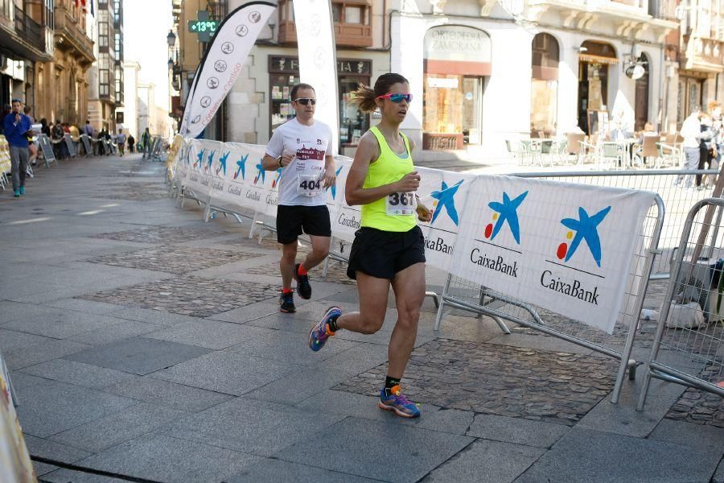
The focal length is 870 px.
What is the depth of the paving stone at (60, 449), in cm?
398.4
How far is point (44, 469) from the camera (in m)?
3.809
